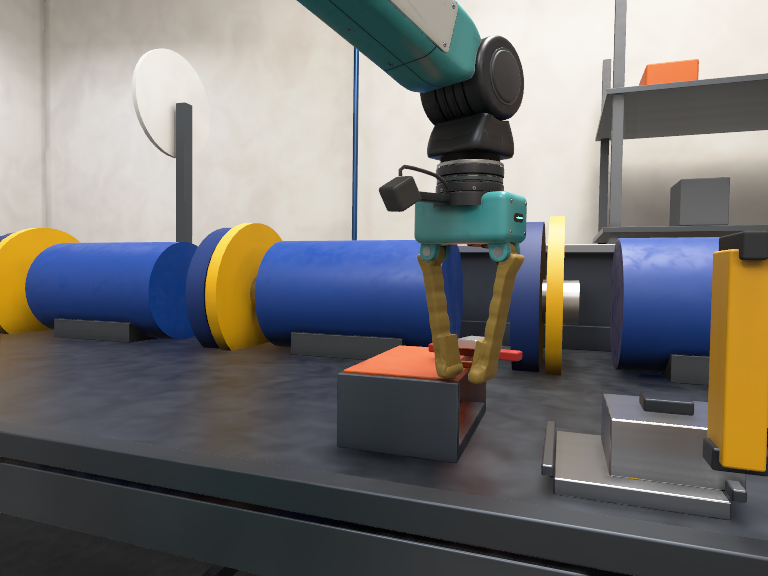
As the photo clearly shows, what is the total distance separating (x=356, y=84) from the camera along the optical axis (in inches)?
134.46

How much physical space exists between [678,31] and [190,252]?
10.274 feet

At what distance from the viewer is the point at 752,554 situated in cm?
29.1

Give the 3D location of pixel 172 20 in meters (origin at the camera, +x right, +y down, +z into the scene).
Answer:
(-1.743, -2.205, 4.218)

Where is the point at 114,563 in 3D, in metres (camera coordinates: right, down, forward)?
(-0.829, 0.847, 1.574)

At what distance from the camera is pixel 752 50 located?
9.520 feet

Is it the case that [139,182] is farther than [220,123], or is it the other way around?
[139,182]

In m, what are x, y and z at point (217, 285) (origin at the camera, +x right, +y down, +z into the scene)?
(-0.367, -0.006, 1.129)

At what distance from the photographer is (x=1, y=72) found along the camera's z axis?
434.5 centimetres

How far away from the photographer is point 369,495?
366 millimetres

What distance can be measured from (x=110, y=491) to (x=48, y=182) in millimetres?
5275

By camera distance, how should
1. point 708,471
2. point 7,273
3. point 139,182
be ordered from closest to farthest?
point 708,471 → point 7,273 → point 139,182

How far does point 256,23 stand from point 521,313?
388.8 centimetres

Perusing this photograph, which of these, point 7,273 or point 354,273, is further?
point 7,273

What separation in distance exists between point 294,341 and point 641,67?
299.8 centimetres

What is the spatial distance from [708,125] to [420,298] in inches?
97.21

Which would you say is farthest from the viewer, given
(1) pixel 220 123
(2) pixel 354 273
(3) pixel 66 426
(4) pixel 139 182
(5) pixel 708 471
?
(4) pixel 139 182

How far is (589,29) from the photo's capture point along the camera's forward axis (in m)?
3.179

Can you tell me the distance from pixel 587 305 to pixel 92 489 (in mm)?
1120

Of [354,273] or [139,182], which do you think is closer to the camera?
[354,273]

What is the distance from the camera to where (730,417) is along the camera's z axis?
1.069 feet

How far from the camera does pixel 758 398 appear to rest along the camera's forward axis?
1.051 feet

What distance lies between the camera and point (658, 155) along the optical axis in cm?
307.2
